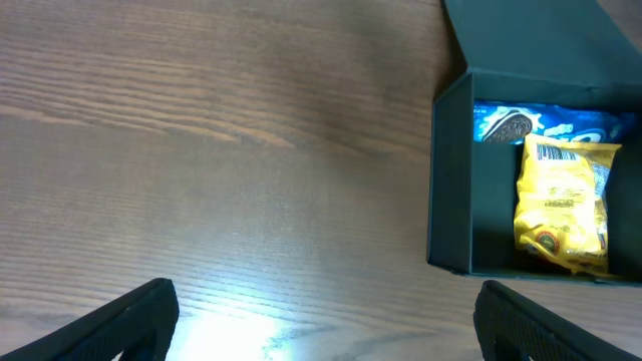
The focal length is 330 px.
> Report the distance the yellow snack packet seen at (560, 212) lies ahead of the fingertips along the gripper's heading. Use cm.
21.1
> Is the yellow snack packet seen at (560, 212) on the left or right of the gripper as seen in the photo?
right
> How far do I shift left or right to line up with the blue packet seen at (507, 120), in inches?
right: 7.2
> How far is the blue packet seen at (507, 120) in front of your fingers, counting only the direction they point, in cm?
24.6
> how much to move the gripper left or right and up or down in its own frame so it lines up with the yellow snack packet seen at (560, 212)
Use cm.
right: 24.2, down: 10.1
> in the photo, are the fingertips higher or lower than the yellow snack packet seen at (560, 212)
lower
